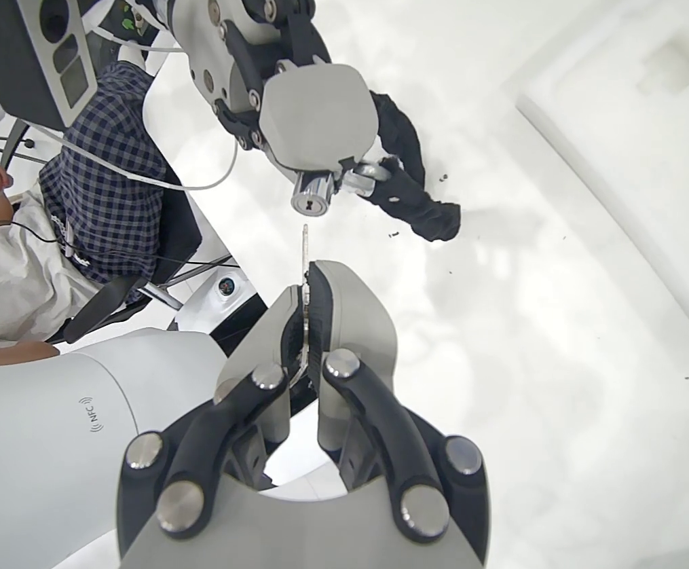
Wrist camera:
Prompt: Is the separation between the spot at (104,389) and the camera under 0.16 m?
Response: No

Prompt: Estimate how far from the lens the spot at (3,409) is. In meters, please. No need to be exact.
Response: Approximately 0.24 m

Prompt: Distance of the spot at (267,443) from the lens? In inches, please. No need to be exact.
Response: Approximately 3 in

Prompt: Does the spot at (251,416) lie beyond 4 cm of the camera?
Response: Yes

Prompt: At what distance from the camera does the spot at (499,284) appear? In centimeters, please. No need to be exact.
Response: Approximately 37 cm

